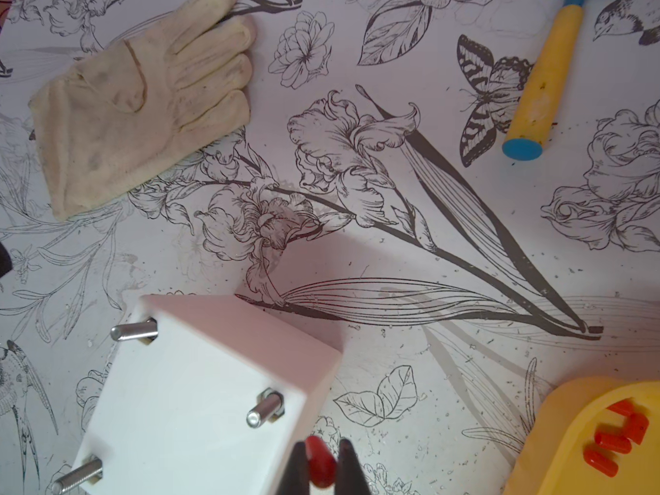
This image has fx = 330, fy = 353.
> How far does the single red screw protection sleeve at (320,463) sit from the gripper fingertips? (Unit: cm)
The single red screw protection sleeve at (320,463) is 1.1 cm away.
